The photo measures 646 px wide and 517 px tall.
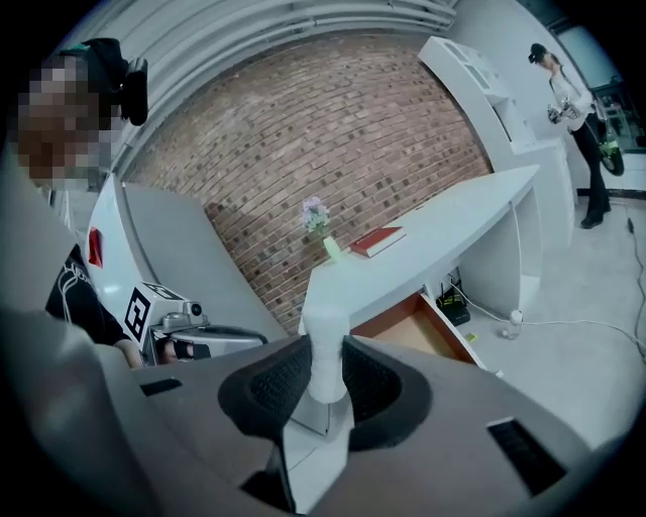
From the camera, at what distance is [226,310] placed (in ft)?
1.947

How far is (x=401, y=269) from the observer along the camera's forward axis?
1.214ft

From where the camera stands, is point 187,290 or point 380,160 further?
point 380,160

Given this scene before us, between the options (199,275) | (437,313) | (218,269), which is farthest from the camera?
(218,269)

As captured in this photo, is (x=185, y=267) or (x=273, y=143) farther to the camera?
(x=273, y=143)

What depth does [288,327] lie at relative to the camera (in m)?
1.027

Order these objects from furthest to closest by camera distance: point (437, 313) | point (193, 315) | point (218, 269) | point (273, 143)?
1. point (273, 143)
2. point (218, 269)
3. point (437, 313)
4. point (193, 315)

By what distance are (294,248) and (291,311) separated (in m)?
0.438

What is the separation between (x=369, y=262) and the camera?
527 millimetres

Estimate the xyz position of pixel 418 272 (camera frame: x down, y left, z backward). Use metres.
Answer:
(0.036, -0.210, -0.315)

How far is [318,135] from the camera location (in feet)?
2.664

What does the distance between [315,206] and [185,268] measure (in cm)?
63.1

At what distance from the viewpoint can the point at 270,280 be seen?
0.958 meters

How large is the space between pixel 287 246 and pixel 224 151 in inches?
30.99

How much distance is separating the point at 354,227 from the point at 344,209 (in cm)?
12.9

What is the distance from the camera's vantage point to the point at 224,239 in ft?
2.925

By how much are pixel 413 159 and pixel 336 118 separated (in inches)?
23.18

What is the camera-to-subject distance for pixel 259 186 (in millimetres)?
849

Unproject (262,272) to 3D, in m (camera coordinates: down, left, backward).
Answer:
(0.102, 0.413, -0.945)

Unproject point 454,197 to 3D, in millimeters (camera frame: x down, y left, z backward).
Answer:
(-314, -681, -634)

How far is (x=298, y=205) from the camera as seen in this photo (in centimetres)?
88.6

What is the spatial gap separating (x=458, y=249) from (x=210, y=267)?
3.151 ft

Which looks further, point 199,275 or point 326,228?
point 326,228
